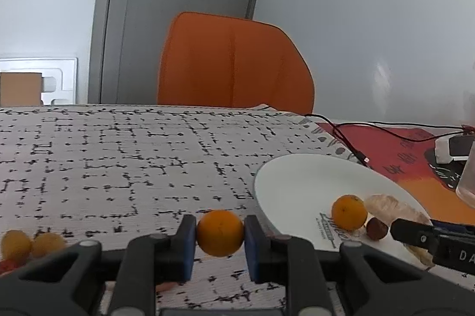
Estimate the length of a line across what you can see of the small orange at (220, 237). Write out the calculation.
Real size ≈ 2.1 cm
Opposite edges: (220, 209), (220, 256)
Size in pixels = 256 - 209 = 47 px
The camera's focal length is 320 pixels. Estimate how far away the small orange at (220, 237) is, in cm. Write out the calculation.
Depth = focal length × real size / size in pixels = 320 × 2.1 / 47 = 14.3 cm
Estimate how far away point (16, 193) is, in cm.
26.2
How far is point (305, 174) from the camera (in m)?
0.367
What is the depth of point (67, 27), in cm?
141.6
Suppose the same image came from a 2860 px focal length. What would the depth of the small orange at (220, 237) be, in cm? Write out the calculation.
Depth = focal length × real size / size in pixels = 2860 × 2.1 / 47 = 127.8 cm
